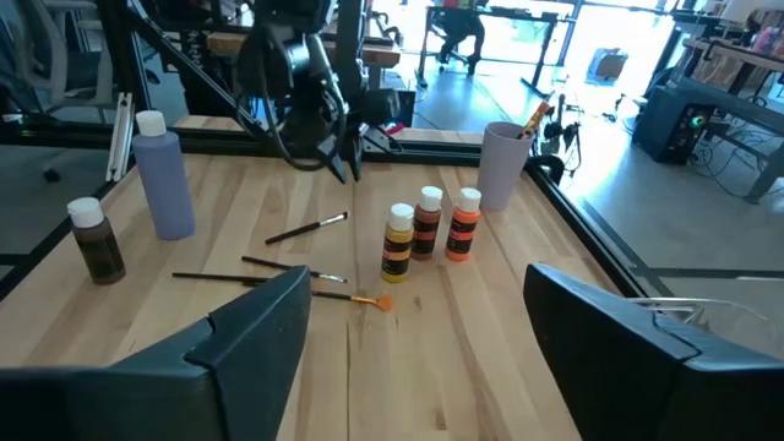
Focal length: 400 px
How far in the gripper's pointing direction does the small brown bottle near (93, 233) lie beyond the fingertips? Give it in inches. Tell me briefly.
Answer: Roughly 11.2 inches.
How far must the arm move sideways so the gripper is aligned with the small brown bottle near (93, 233)? Give it in inches. Tell me briefly.
Answer: Around 12.7 inches left.
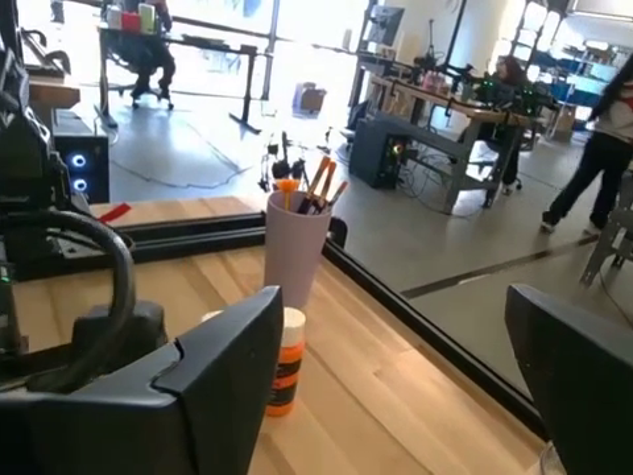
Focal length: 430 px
How far in the gripper's pointing direction does the purple cup lie beyond the fingertips? Give it in inches. Tell me briefly.
Answer: Roughly 13.9 inches.
How far must the arm move sideways so the gripper is aligned with the purple cup? Give it in inches. Tell me briefly.
Answer: Around 3.4 inches left.
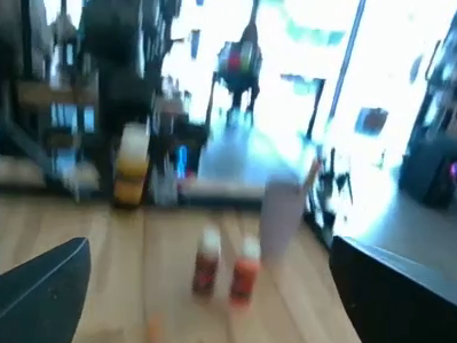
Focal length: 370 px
How far in the gripper's pointing direction does the orange bottle near (246, 270) lie beyond the fingertips? Give it in inches. Tell me briefly.
Answer: Roughly 13.7 inches.
How far must the arm move sideways so the gripper is aligned with the orange bottle near (246, 270)? Give it in inches. Tell me briefly.
Answer: Around 2.9 inches right.
